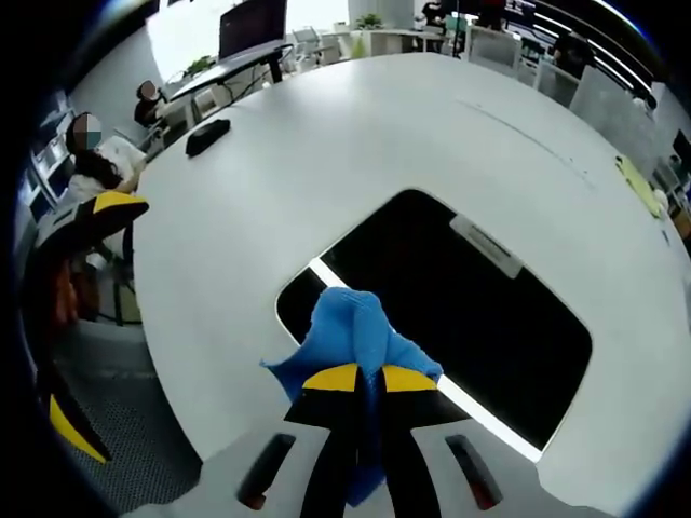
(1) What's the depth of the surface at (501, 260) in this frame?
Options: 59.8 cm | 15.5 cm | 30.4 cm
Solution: 15.5 cm
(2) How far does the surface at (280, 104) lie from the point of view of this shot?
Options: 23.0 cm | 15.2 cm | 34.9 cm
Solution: 34.9 cm
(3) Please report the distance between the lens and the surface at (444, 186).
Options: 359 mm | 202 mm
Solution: 202 mm
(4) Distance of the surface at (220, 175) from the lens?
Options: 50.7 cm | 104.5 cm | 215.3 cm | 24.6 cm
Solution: 24.6 cm
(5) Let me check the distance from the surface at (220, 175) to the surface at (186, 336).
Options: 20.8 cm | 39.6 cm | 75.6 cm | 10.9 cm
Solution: 20.8 cm
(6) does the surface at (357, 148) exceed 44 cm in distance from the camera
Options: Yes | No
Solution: No
